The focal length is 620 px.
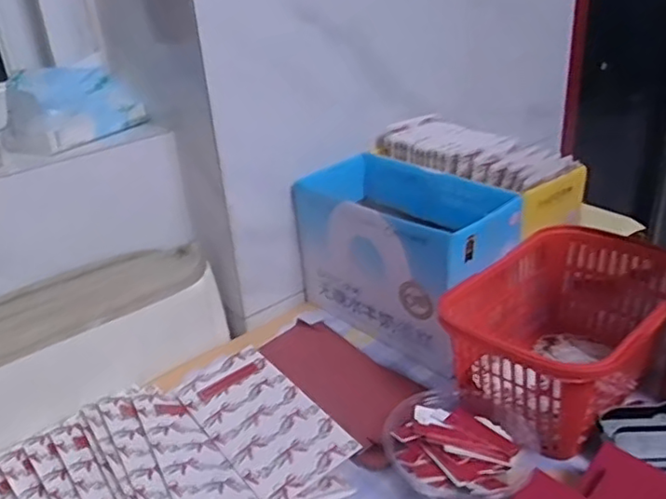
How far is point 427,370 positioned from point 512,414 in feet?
0.42

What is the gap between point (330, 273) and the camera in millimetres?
708

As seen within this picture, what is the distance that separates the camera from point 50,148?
0.62 meters

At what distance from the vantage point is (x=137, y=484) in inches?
17.72

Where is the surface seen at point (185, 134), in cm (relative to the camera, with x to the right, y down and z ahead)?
(-15.8, -12.3, 65.7)

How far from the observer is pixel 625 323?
648 millimetres

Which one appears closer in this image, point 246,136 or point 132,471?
point 132,471

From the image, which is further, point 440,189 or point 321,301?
point 321,301

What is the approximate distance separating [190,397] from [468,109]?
76.9cm

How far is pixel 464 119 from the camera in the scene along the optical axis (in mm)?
1127

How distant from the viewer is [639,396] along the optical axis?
573mm

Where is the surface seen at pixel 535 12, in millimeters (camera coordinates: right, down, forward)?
(336, -395, 1053)

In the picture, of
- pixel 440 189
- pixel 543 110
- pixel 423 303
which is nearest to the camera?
pixel 423 303

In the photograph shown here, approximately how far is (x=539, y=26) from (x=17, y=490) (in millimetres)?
1029

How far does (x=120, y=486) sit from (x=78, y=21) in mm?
533

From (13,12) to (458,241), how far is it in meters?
0.59

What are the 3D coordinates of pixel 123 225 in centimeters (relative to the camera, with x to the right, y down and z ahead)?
(-23.5, -2.7, 68.3)

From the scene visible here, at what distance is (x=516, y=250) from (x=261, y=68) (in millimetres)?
320

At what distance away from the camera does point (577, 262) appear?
0.65m

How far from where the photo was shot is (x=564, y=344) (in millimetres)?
612

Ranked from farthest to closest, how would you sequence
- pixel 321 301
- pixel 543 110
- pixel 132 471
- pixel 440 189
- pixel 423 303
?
pixel 543 110 → pixel 321 301 → pixel 440 189 → pixel 423 303 → pixel 132 471

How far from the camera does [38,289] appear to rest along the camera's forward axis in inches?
24.83
